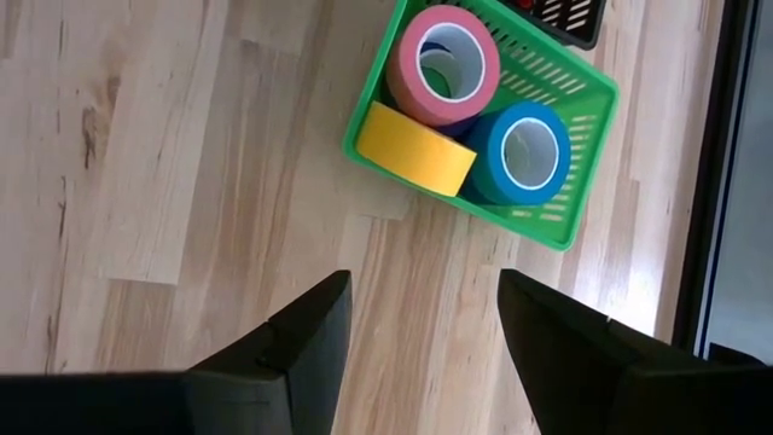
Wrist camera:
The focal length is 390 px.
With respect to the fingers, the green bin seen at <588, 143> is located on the right.
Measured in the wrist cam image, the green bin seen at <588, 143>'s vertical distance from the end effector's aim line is 0.014 meters up.
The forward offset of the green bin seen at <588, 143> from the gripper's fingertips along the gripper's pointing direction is 0.151 meters.
